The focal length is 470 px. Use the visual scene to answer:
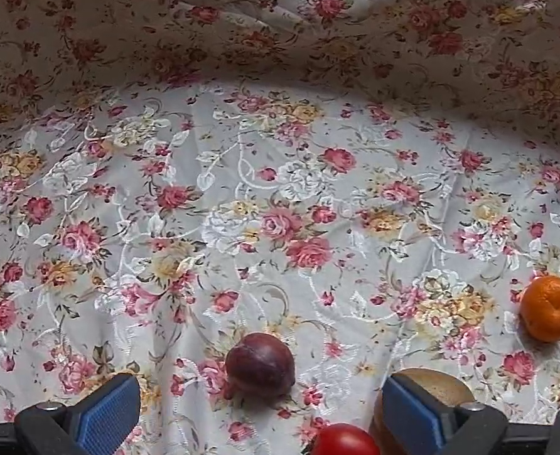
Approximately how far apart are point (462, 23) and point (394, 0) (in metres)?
0.061

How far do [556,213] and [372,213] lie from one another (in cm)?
16.3

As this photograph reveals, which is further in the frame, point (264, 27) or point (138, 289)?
point (264, 27)

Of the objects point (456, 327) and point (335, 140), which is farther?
point (335, 140)

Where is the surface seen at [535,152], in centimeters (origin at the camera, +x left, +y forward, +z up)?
(-22.9, 37.5, 7.1)

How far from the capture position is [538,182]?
0.353 m

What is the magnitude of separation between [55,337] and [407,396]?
235 millimetres

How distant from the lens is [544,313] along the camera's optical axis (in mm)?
260

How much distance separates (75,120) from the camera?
0.388 metres

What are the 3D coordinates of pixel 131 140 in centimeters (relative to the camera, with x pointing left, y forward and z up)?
(12.0, 36.5, 7.2)

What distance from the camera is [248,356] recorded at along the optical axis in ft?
0.789

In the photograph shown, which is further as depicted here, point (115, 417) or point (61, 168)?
point (61, 168)

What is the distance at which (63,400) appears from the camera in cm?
24.6

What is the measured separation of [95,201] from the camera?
327 millimetres

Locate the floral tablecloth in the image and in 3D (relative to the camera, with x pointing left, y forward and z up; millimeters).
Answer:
(198, 213), at (57, 326, 10)

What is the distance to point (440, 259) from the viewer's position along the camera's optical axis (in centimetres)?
30.9

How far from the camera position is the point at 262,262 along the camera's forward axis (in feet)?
0.997

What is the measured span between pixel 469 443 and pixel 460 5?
0.359 metres
